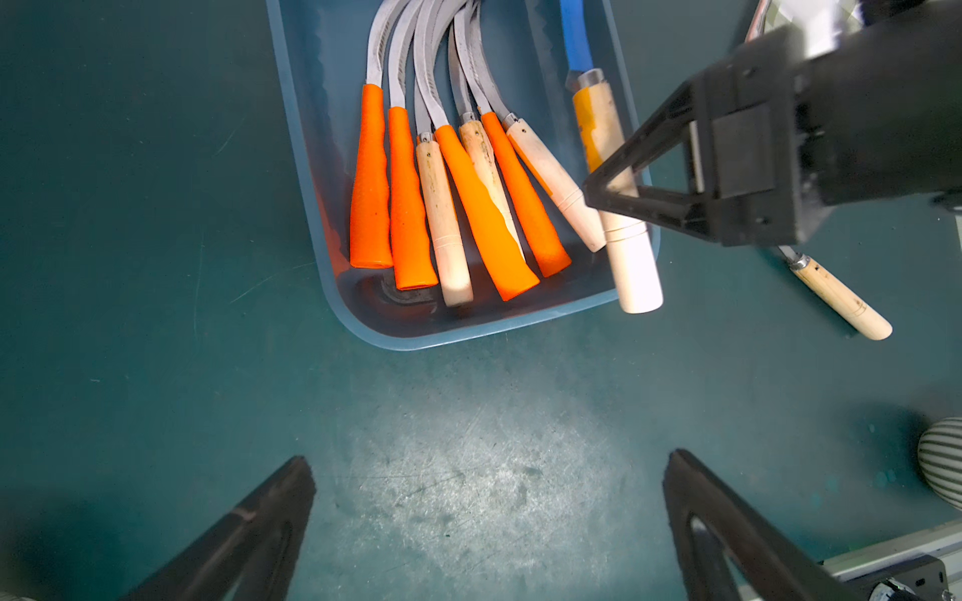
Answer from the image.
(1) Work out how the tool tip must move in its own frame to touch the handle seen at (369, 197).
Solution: Left by 86 mm, up by 32 mm, forward by 208 mm.
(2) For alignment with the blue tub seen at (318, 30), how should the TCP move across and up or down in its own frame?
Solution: Left by 135 mm, up by 146 mm.
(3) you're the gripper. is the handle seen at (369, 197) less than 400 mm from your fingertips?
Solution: Yes.
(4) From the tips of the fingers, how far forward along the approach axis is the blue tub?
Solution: 287 mm.
